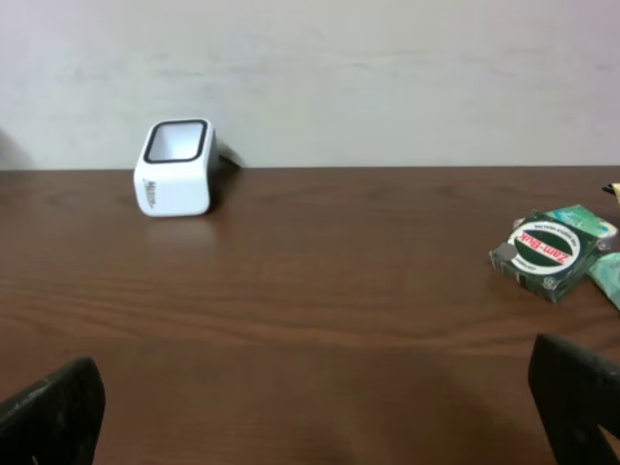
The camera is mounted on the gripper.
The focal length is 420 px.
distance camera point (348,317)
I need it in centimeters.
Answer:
35 centimeters
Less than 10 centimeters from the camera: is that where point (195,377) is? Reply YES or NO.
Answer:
NO
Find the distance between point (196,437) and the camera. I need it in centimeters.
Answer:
26 centimeters
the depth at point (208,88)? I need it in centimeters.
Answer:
56 centimeters
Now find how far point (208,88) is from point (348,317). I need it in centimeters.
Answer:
38 centimeters
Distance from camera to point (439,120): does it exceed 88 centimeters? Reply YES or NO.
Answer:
NO
